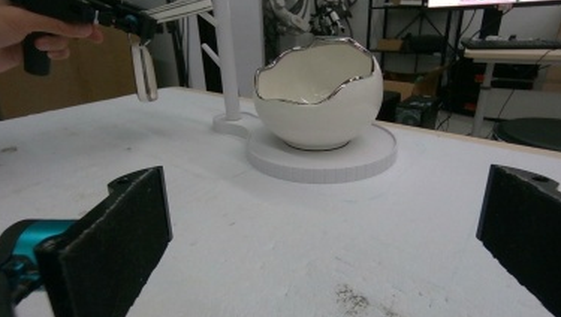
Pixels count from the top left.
How far off is the spot at <543, 247> from whoever took this picture?
1: 2 cm 2: 7 cm 3: 13 cm 4: 4 cm
Answer:
2: 7 cm
How far back from the lens is the spot at <290, 84>?
1: 38 cm 2: 73 cm 3: 138 cm
Answer:
1: 38 cm
camera to the desk at <536, 56> distance pls
1: 595 cm 2: 337 cm 3: 191 cm 4: 109 cm
Answer:
4: 109 cm
